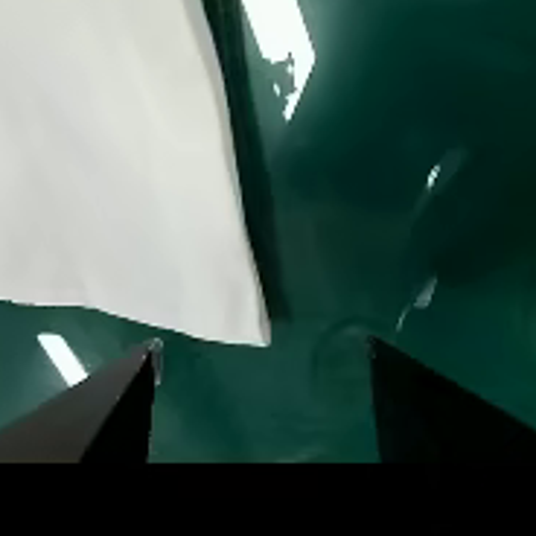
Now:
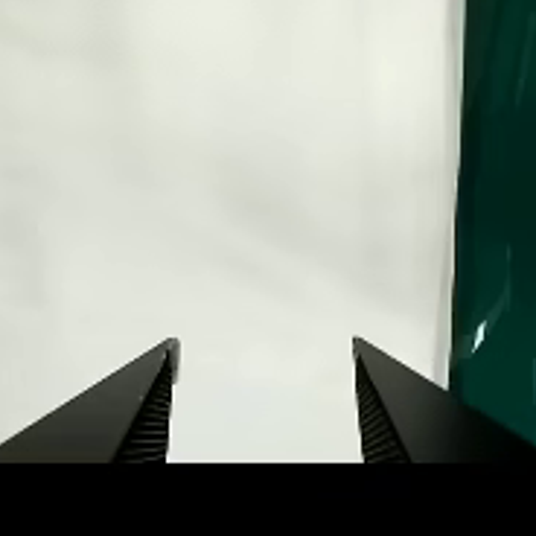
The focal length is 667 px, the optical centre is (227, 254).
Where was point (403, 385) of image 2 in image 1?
on the gripper
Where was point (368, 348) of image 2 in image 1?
on the gripper
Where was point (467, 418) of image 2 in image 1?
on the gripper
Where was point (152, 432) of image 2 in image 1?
on the gripper
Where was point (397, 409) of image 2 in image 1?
on the gripper
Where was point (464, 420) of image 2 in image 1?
on the gripper
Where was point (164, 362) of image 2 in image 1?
on the gripper
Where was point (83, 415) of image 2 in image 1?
on the gripper
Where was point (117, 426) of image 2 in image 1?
on the gripper
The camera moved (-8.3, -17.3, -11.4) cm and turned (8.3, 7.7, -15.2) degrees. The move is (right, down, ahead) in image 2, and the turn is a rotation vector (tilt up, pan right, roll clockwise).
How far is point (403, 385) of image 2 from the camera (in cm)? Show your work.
In image 1: it moves with the camera, so can't triangulate
Depth by eye ≈ 13.2 cm
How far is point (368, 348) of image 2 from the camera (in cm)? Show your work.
In image 1: it moves with the camera, so can't triangulate
Depth by eye ≈ 15.5 cm
